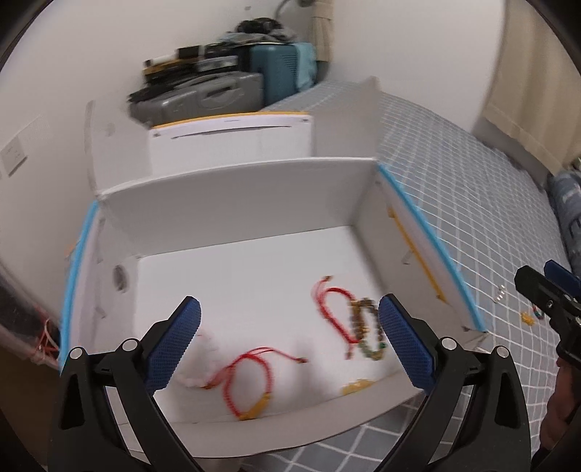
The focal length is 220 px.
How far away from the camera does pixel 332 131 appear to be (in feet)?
1.189

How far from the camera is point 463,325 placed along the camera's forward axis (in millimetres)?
145

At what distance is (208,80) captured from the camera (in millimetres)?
564

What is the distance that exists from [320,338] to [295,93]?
99.1 cm

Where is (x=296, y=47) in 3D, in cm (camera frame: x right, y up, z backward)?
(3.2, 83.7, -71.0)

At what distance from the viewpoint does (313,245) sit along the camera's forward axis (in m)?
0.308

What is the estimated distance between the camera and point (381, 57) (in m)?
0.768

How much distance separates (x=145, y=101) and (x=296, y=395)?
74.6 centimetres

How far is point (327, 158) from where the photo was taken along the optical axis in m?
0.234

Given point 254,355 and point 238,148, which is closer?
point 254,355

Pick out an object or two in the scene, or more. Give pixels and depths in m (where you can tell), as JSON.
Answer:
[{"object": "open white box", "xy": [236, 203], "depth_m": 0.249}, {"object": "teal suitcase", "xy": [279, 73], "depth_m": 0.713}, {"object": "white carton", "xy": [232, 142], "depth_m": 0.405}, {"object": "red cord bracelet", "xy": [250, 381]}, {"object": "pale bead bracelet", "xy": [195, 381]}]

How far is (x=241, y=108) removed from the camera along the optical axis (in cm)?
67.0

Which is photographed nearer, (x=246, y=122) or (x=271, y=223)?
(x=271, y=223)

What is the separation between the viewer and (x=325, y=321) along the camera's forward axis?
242 millimetres

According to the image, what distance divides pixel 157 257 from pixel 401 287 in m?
0.321

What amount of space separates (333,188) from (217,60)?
27.42 inches

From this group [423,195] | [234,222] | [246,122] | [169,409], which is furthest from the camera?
[423,195]

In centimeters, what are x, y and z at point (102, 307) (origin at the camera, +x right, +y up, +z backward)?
(-18.6, -6.9, -15.7)
